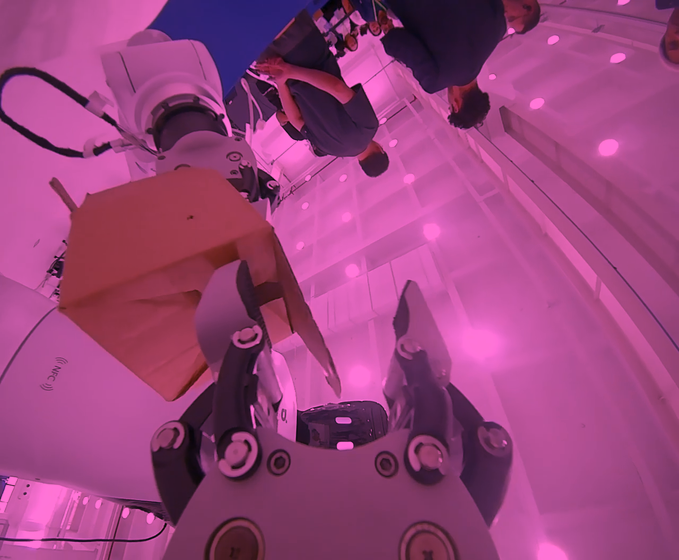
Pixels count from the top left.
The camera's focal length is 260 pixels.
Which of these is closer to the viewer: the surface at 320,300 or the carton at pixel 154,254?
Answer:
the carton at pixel 154,254
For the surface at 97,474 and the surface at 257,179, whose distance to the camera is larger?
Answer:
the surface at 97,474
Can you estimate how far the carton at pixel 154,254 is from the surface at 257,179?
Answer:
11.6 cm
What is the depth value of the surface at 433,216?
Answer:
577.0 cm
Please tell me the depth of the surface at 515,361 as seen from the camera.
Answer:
414.0 cm
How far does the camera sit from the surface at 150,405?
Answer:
31.5 cm
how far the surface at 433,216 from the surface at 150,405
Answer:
629.5 cm
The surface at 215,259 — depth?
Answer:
10.5 cm
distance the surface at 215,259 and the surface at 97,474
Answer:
36.6 cm
